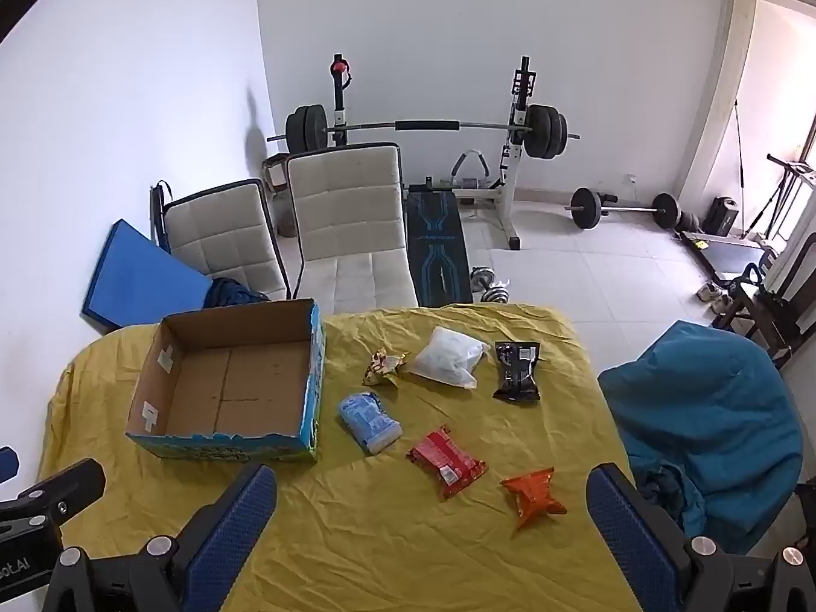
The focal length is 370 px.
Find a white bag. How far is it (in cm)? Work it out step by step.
Location: (449, 357)
Edges: (439, 382), (455, 331)
Apparent span = √((455 − 439)² + (382 − 331)²) = 53 px
Physical span ≈ 9.5 cm
Depth = focal length × physical span ÷ apparent span = 370 × 9.5 ÷ 53 = 66.3 cm
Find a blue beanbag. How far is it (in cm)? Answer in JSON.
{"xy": [706, 426], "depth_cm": 58.5}
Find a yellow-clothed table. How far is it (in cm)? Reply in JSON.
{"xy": [386, 553], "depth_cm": 46.6}
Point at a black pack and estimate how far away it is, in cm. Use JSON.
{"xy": [517, 370], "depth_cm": 62.5}
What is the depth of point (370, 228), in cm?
126.2
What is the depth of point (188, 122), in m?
0.967
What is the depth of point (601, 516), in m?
0.106
